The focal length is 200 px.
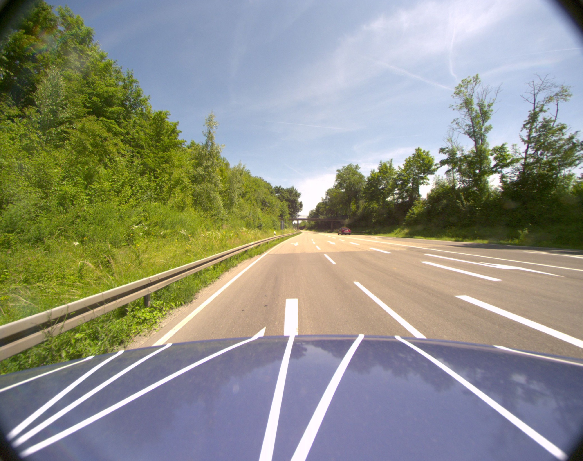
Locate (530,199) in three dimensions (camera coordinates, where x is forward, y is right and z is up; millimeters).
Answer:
(17508, 20346, 2817)

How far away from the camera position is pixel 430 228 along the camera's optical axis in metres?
28.2

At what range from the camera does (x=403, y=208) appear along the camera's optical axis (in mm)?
37896

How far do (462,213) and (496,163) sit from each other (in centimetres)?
577

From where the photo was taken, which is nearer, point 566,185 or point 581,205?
point 581,205

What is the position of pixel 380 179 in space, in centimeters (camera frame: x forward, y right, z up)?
(4194, 1794, 1080)

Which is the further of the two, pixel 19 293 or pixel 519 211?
pixel 519 211

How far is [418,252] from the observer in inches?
470

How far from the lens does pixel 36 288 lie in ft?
15.1

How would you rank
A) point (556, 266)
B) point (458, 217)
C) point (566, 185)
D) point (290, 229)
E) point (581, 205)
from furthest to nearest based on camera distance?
1. point (290, 229)
2. point (458, 217)
3. point (566, 185)
4. point (581, 205)
5. point (556, 266)

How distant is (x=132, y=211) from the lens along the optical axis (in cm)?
1127

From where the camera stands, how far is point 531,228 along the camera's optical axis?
55.0 feet

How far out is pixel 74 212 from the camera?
7099 millimetres

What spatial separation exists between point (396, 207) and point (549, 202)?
2288 cm

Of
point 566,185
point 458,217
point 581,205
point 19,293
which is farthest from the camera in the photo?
point 458,217

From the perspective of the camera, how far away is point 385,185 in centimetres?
4079

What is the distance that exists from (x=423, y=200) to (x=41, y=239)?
44544 millimetres

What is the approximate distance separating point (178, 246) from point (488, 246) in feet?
66.9

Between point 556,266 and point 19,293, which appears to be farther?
point 556,266

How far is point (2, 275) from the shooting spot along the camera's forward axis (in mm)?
4194

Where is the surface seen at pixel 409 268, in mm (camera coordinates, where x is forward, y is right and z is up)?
(7968, 4532, -1381)

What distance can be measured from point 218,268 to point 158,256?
3.78 metres

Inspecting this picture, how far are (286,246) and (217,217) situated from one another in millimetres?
8950
